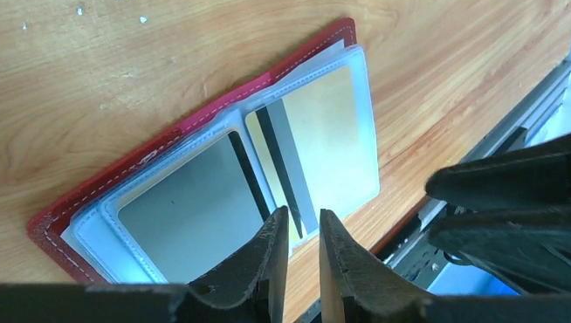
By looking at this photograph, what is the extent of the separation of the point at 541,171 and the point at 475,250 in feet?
0.125

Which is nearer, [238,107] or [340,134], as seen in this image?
[238,107]

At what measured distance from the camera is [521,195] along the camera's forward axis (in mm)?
139

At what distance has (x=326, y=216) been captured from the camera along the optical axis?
0.429ft

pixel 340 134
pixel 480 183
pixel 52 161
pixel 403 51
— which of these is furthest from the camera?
pixel 403 51

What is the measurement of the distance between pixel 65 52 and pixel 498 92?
0.388 m

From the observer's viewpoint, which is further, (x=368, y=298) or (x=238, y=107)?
(x=238, y=107)

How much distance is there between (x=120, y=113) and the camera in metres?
0.128

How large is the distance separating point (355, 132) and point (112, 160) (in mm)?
129

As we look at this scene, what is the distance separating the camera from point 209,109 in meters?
0.148

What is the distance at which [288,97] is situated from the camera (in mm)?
165

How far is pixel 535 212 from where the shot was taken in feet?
0.373

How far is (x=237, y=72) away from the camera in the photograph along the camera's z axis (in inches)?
6.07

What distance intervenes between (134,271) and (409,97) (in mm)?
199

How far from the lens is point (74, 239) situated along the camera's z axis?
123 mm

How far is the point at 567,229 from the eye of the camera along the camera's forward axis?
107 millimetres

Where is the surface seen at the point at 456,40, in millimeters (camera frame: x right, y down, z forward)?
(127, -90, 274)

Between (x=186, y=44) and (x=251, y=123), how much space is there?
0.039 meters

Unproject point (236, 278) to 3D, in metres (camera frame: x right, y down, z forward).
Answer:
(-0.010, 0.025, 0.081)

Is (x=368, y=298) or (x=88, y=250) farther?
(x=88, y=250)

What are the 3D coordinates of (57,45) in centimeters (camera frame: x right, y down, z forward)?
(-6.4, -3.3, 11.0)

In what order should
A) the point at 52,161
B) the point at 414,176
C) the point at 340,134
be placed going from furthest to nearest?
the point at 414,176, the point at 340,134, the point at 52,161

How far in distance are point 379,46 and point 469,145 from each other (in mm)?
208
